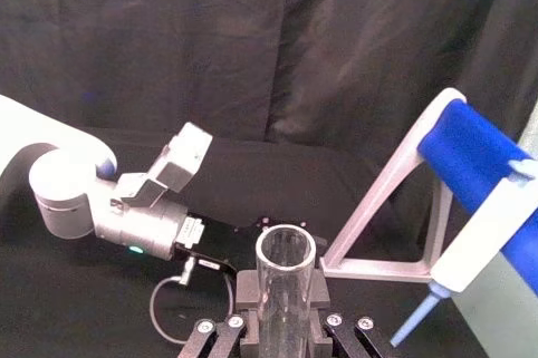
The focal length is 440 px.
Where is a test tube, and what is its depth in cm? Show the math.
Position in the image: (284, 247)
Edges: (259, 298), (308, 298)
Size in the image = 308 − 259 = 49 px
True size ≈ 1.7 cm
Distance from the camera = focal length × true size / size in the image = 440 × 1.7 / 49 = 15.3 cm
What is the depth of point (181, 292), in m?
0.518
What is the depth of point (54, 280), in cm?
50.5
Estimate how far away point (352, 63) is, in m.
0.805
